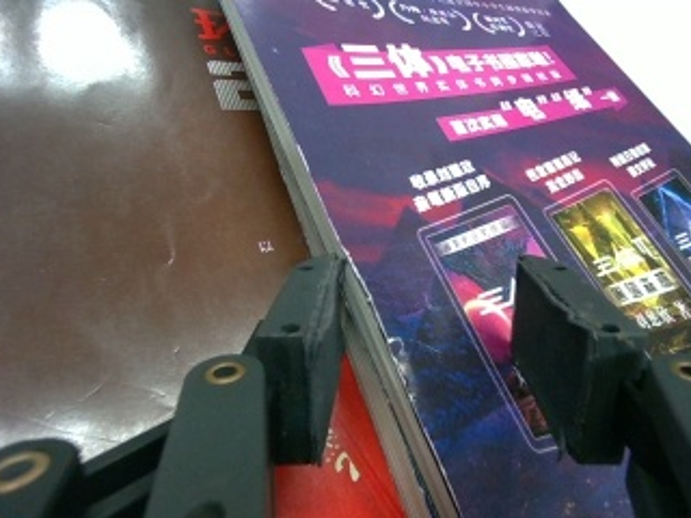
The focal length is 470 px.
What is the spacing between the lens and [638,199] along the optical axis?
0.503 feet

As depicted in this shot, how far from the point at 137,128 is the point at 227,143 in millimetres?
22

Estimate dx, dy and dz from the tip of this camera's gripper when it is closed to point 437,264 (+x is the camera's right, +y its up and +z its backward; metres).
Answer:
(0.002, 0.006, 0.000)

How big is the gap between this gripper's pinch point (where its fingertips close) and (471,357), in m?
0.026

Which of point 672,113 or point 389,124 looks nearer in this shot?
point 389,124

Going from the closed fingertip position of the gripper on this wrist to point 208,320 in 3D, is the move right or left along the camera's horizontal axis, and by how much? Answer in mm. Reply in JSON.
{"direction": "left", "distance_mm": 49}

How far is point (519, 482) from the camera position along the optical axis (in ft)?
0.276

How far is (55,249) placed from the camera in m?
0.101

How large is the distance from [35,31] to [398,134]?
0.101 metres

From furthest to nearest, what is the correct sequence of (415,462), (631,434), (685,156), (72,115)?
(685,156) → (72,115) → (415,462) → (631,434)

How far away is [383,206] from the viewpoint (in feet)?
0.386

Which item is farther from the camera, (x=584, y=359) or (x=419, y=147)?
(x=419, y=147)

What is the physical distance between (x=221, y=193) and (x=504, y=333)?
7.7 cm

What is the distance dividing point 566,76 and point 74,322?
19.6 centimetres

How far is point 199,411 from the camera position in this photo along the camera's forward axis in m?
0.058

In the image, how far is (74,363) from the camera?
3.56 inches

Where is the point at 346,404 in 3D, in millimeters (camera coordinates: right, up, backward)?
(0, -31, -100)

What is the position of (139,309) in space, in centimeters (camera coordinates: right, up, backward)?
(-4.2, -1.0, -10.0)

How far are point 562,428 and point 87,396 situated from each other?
0.268 feet

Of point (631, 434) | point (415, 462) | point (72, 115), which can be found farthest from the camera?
point (72, 115)

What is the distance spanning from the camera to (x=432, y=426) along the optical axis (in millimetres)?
86

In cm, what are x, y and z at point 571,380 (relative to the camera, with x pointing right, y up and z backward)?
(3.4, -1.8, -6.7)

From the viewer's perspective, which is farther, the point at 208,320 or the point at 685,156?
the point at 685,156

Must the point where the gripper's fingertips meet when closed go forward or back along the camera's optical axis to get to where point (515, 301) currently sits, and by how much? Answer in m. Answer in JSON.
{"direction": "back", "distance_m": 0.024}

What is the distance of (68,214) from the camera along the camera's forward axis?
0.107m

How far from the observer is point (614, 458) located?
0.214 feet

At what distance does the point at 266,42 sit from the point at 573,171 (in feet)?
0.347
